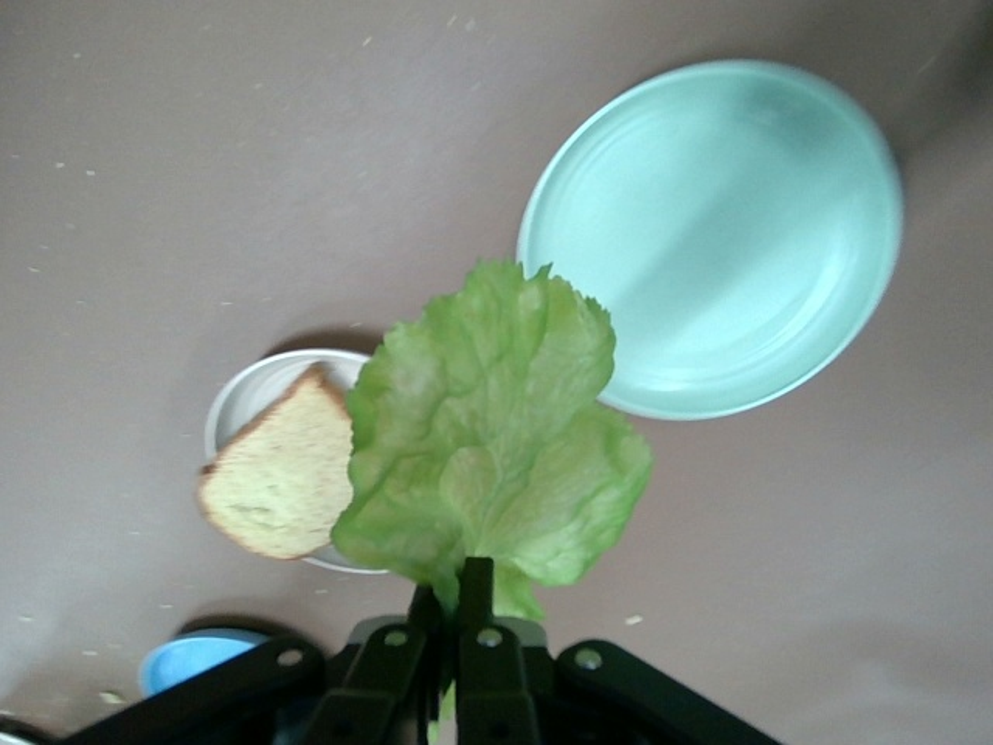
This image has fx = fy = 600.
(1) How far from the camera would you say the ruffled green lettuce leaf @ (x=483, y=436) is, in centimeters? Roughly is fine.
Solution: Approximately 16 centimeters
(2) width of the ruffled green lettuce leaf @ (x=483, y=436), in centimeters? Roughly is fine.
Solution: Approximately 8 centimeters
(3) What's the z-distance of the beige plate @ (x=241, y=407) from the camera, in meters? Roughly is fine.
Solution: Approximately 0.43 meters
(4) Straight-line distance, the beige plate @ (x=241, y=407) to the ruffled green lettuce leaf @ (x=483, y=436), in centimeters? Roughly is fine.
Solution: Approximately 32 centimeters
